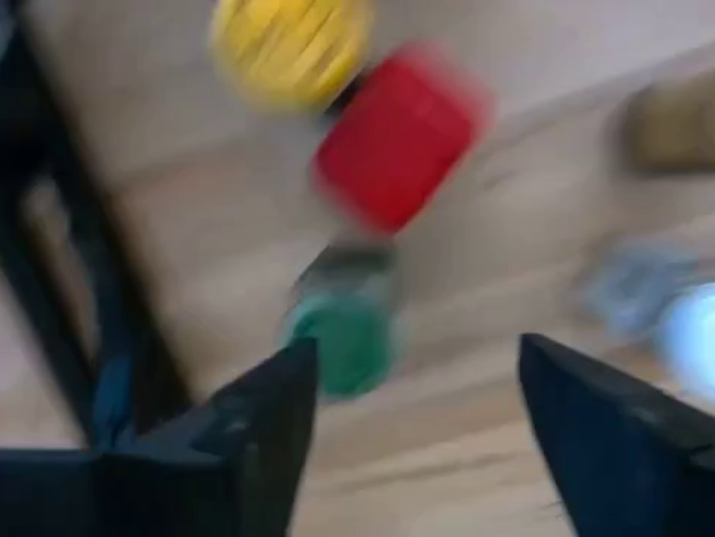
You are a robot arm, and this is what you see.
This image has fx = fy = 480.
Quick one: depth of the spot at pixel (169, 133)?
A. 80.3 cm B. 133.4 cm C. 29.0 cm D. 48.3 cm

C

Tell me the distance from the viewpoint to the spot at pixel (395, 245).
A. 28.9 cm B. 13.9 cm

A

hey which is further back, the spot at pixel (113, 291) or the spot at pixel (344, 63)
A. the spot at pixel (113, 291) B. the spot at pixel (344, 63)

A

